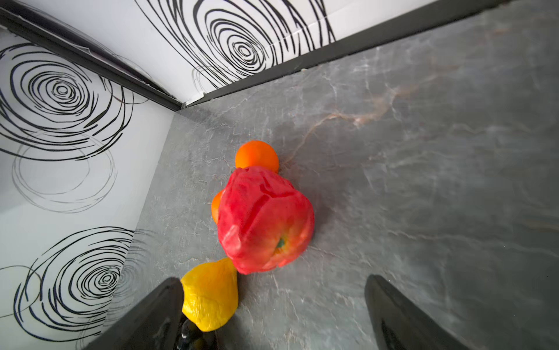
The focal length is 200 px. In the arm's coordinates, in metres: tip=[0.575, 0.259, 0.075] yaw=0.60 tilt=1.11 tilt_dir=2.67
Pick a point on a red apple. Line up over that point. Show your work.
Red apple: at (266, 214)
Going straight down, the gripper lands at: (335, 282)
Error right in the picture ≈ -0.012 m
Error up in the picture ≈ 0.036 m
Picture right, in the arm's axes = (cos(yaw), sin(yaw)) = (cos(0.60), sin(0.60)) = (0.825, 0.565)
Picture up, in the arm's axes = (-sin(yaw), cos(yaw)) = (-0.565, 0.825)
Move = error right * picture right + error up * picture up = -0.012 * (0.825, 0.565) + 0.036 * (-0.565, 0.825) = (-0.030, 0.023) m
Target = tip + move = (0.575, 0.259) + (-0.030, 0.023) = (0.545, 0.282) m
Distance to move = sqrt((-0.030)^2 + 0.023^2) = 0.038 m
Lined up before the move (within 0.02 m)? 0.038 >= 0.02, so no
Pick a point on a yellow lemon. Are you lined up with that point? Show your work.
Yellow lemon: at (210, 304)
Going straight down, the gripper lands at: (335, 282)
Error right in the picture ≈ -0.098 m
Error up in the picture ≈ -0.018 m
Picture right, in the arm's axes = (cos(yaw), sin(yaw)) = (cos(0.60), sin(0.60)) = (0.825, 0.565)
Picture up, in the arm's axes = (-sin(yaw), cos(yaw)) = (-0.565, 0.825)
Move = error right * picture right + error up * picture up = -0.098 * (0.825, 0.565) + (-0.018) * (-0.565, 0.825) = (-0.071, -0.070) m
Target = tip + move = (0.575, 0.259) + (-0.071, -0.070) = (0.504, 0.189) m
Distance to move = sqrt((-0.071)^2 + (-0.070)^2) = 0.100 m
Lined up (within 0.02 m)? 0.100 >= 0.02, so no
